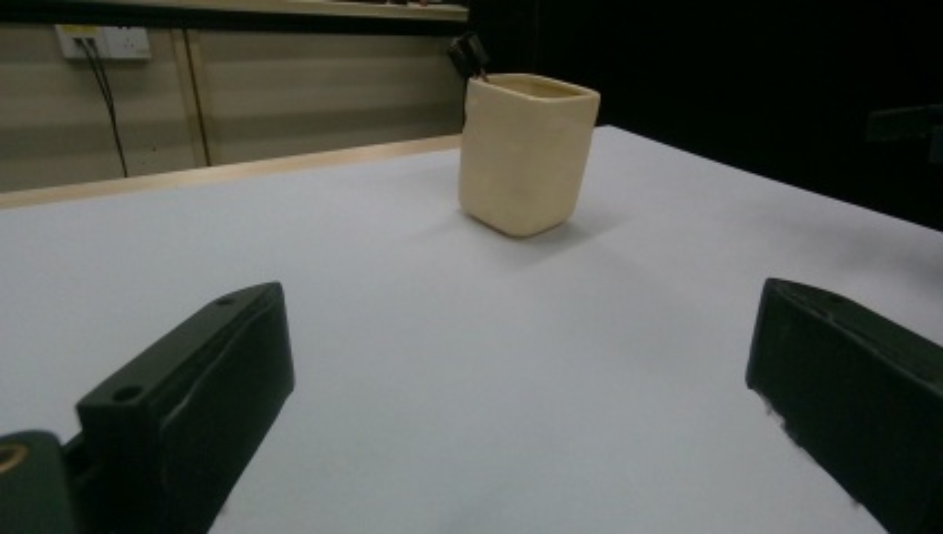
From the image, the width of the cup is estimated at 10.0 cm.
